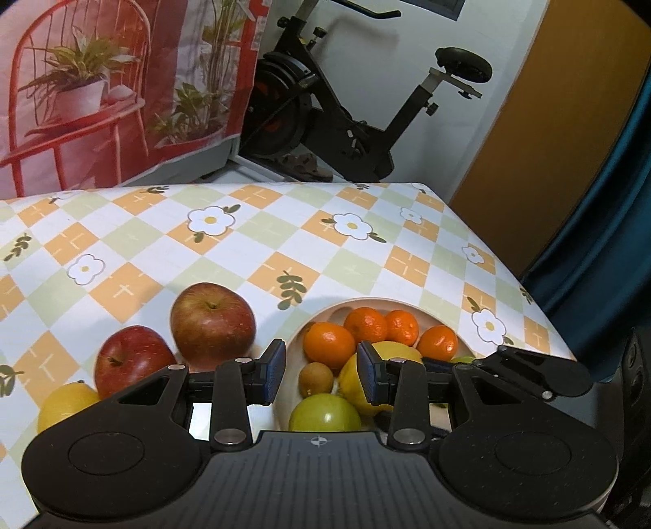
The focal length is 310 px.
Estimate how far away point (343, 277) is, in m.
0.327
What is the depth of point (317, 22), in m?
1.072
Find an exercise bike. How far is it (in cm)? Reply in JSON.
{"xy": [346, 118], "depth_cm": 89.7}
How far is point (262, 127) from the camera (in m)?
1.208
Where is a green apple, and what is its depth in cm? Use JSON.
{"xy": [326, 413], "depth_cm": 17.2}
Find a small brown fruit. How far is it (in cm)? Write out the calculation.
Location: (315, 379)
Edges: (297, 383), (333, 375)
Size in the image = √((333 − 297)² + (383 − 375)²) = 37 px
Real size ≈ 2.7 cm
Distance = focal length × real size / size in the image = 310 × 2.7 / 37 = 22.6 cm
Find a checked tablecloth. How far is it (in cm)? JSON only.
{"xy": [354, 264], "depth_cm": 34.5}
